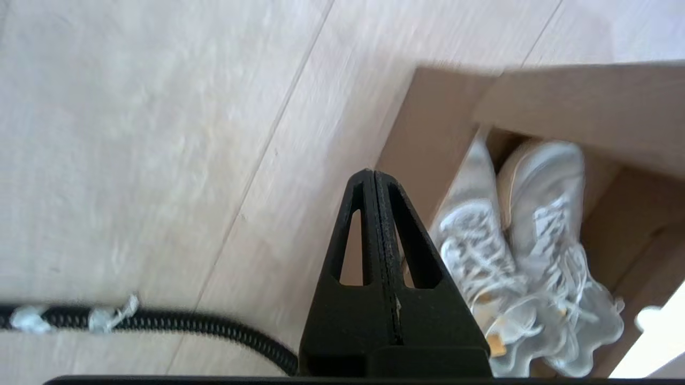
**Question:** What distance separates pixel (71, 120) from the camera?
**Answer:** Pixel (71, 120) sits about 0.283 metres away.

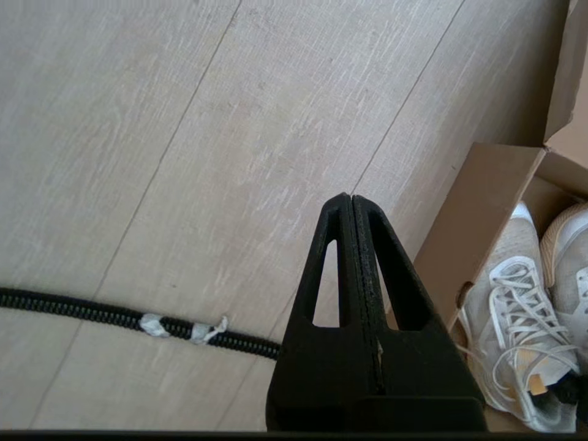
**Question:** What distance separates pixel (497, 114) from the camera?
**Answer:** Pixel (497, 114) sits about 0.454 metres away.

